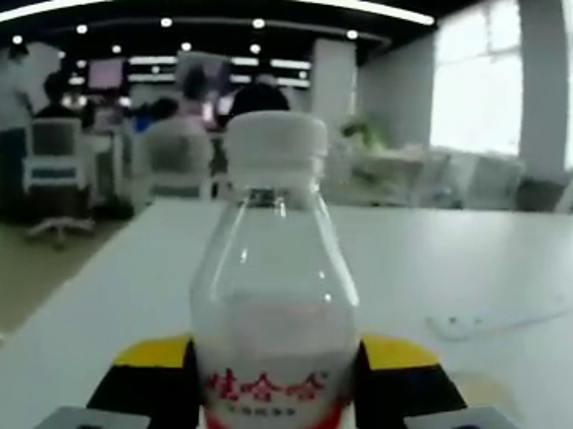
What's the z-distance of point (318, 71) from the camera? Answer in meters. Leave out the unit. 5.2
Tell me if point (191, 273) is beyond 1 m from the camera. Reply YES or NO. NO.
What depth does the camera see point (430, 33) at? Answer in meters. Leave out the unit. 4.0
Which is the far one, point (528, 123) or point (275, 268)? point (528, 123)
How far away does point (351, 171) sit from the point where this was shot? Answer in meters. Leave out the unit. 3.1
